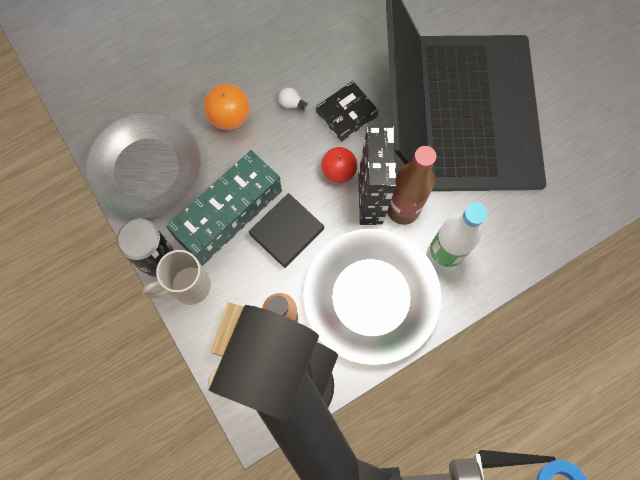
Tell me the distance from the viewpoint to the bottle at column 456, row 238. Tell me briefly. 942 mm.
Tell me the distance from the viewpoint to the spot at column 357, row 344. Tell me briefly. 1048 mm.
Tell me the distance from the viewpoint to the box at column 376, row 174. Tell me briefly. 936 mm.
